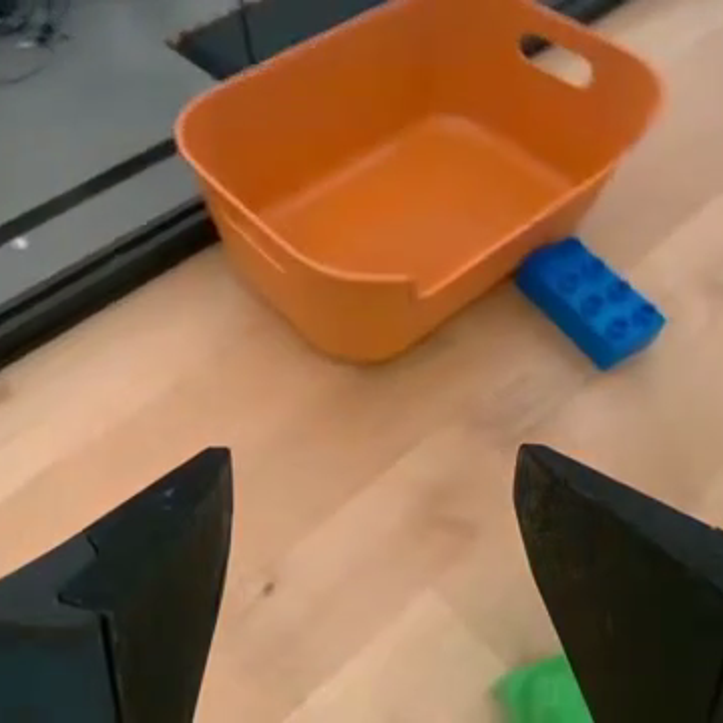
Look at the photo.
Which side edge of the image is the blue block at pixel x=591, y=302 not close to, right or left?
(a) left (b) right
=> a
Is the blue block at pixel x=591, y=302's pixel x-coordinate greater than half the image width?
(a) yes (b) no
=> a
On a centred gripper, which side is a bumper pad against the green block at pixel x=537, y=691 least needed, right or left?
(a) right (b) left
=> b
